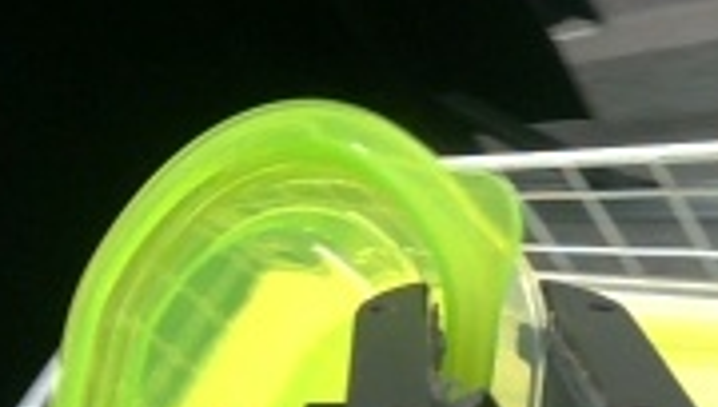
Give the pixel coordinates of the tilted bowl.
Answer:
(225, 369)

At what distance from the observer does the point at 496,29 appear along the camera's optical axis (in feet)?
4.941

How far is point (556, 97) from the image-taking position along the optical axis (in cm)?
151.9

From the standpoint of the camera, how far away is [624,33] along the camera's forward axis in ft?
6.018

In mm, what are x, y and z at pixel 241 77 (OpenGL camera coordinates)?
(-178, 189, -1377)

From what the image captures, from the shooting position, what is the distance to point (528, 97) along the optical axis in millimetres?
1548

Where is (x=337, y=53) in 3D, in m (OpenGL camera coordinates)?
(-0.034, 0.246, -1.494)

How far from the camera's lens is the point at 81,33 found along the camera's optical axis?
1210mm

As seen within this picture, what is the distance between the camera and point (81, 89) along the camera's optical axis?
1.213m

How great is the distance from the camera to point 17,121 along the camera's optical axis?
1.160 metres

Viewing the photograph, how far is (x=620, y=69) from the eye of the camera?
1756 mm
